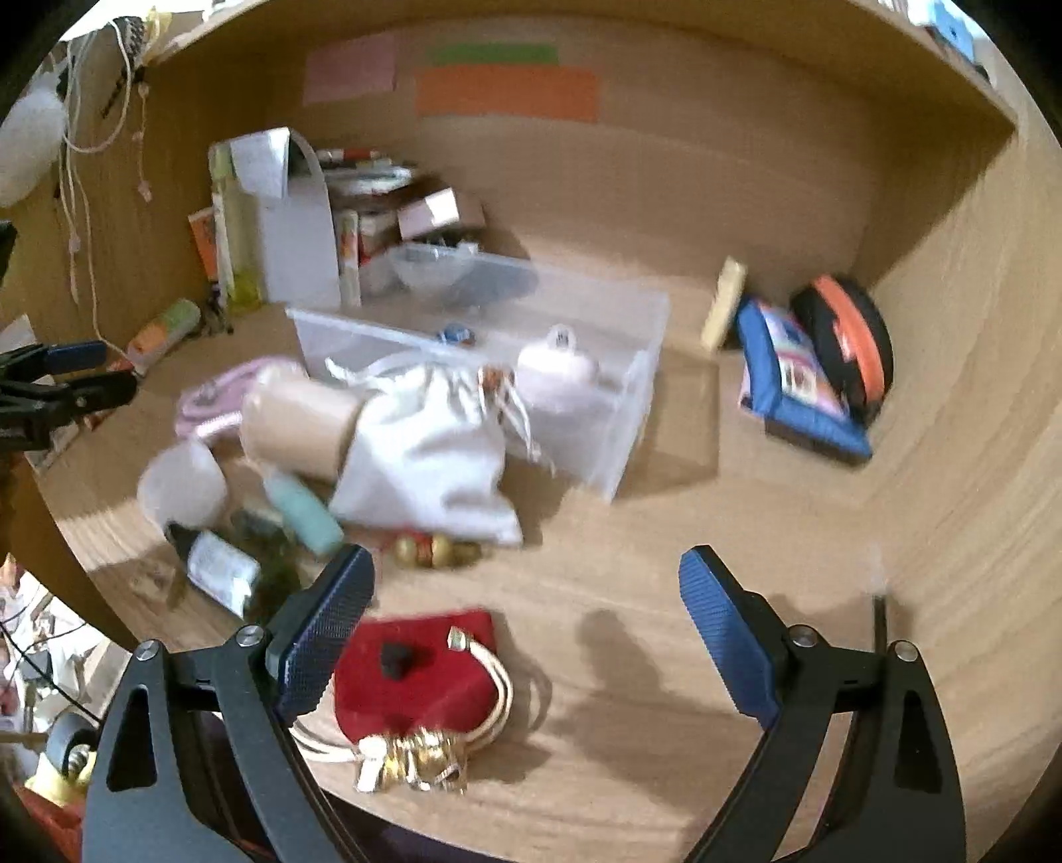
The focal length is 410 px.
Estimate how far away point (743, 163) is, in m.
0.30
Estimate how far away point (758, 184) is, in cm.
30.9
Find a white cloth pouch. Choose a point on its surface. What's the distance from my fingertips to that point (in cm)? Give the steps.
Where the fingertips would meet: pixel (527, 555), depth ≈ 12.9 cm
White cloth pouch: pixel (425, 457), depth ≈ 19.2 cm
Forward = object depth - fingertip depth = 19.2 - 12.9 = 6.3 cm
Right of the fingertips ≈ -4.8 cm
Down from the fingertips ≈ -2.9 cm
Distance = √(forward² + right² + down²) = √(6.3² + (-4.8)² + (-2.9)²) = 8.4 cm
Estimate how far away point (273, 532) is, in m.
0.18
